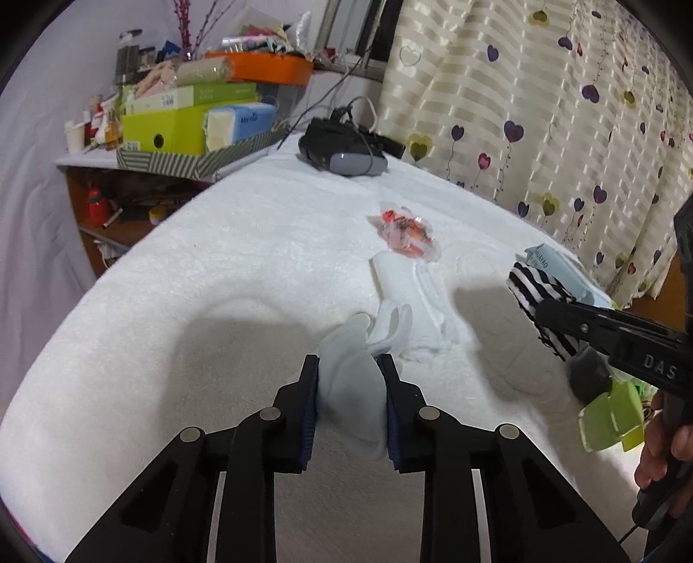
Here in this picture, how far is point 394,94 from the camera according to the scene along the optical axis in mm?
475

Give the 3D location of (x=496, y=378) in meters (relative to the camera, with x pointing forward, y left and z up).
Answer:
(0.177, -0.117, -0.066)

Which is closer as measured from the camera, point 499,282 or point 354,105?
point 499,282

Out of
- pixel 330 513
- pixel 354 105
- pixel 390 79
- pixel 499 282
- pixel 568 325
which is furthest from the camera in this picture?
pixel 354 105

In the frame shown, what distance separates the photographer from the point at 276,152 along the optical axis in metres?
0.417

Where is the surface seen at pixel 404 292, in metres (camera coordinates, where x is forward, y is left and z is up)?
(0.196, -0.043, 0.001)

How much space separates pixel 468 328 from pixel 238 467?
0.206 metres

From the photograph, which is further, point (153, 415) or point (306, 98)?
point (306, 98)

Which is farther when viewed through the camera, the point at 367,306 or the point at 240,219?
the point at 240,219

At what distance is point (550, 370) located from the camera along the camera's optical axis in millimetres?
197

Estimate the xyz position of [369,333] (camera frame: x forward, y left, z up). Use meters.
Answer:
(0.125, -0.011, -0.019)

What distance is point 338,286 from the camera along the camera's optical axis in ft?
0.678

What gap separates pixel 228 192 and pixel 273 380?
23.7 centimetres

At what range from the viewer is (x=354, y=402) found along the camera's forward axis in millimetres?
89

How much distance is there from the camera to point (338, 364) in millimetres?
101

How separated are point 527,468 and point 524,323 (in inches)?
9.29

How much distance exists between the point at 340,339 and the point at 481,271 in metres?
0.239

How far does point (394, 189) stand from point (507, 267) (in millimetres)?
205

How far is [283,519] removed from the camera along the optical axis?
87mm

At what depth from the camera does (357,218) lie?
0.295m

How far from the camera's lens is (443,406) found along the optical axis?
0.495 feet

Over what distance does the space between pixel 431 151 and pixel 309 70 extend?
413 mm

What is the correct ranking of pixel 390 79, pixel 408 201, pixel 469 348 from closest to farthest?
pixel 469 348 < pixel 408 201 < pixel 390 79
